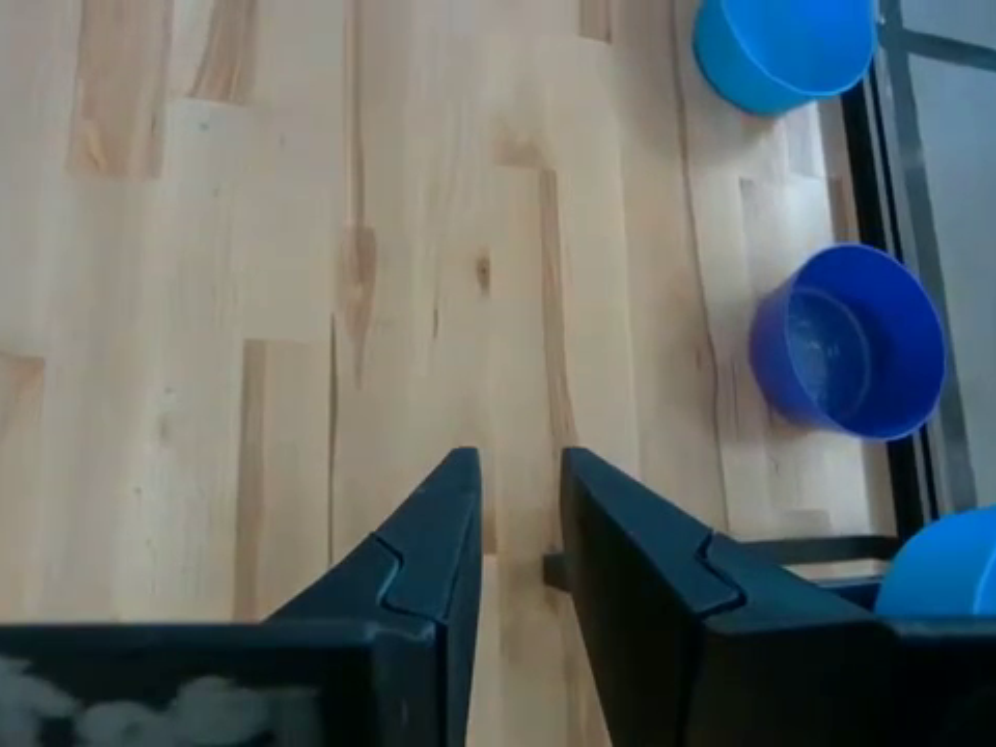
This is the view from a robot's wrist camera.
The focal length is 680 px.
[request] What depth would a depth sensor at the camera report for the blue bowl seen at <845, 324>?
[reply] 445mm
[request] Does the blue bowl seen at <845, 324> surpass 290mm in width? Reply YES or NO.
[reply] NO
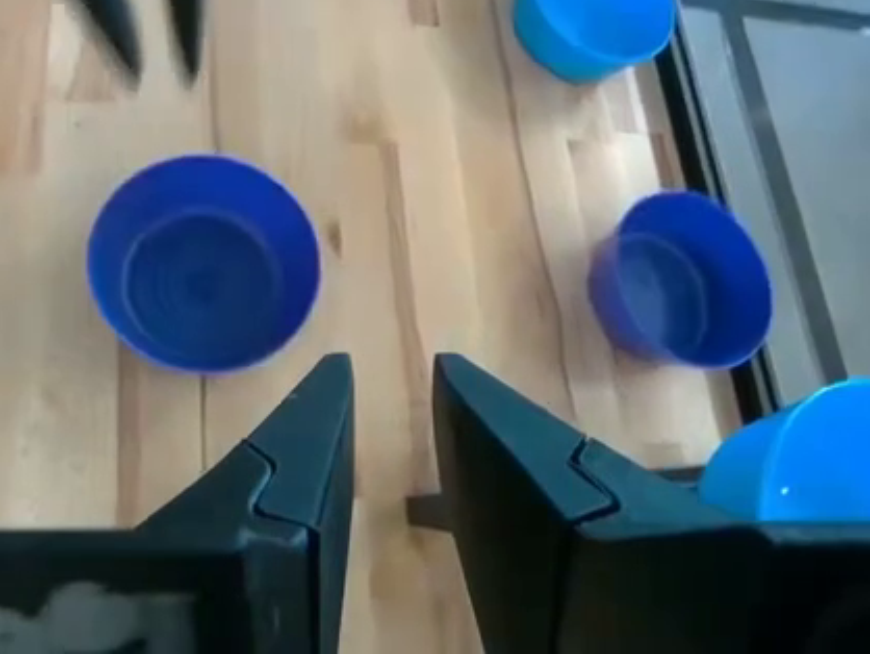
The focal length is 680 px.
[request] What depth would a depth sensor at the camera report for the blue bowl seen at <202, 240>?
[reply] 398mm
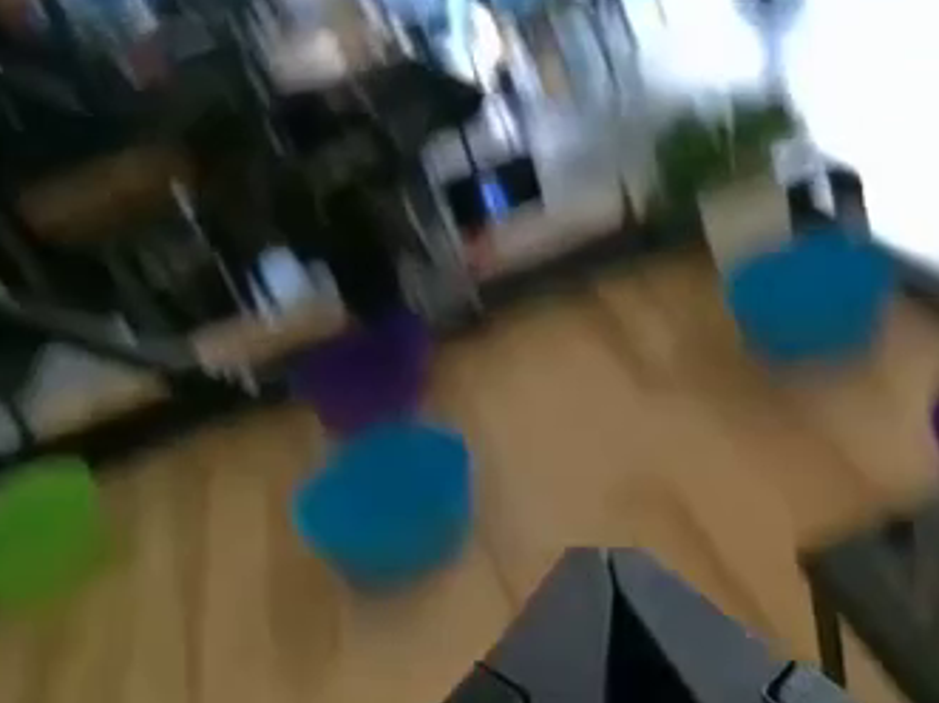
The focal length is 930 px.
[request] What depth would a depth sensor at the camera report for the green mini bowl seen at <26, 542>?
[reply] 642mm
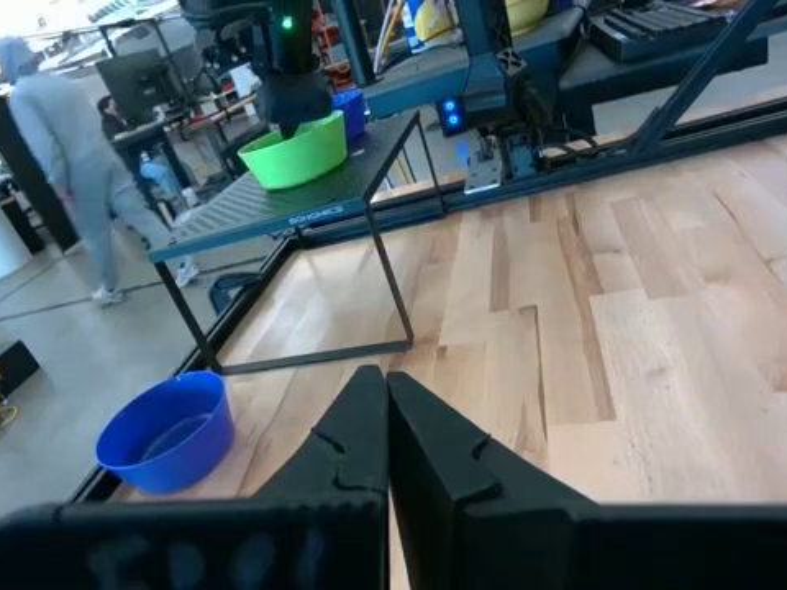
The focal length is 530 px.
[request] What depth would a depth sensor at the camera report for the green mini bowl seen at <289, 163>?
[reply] 526mm
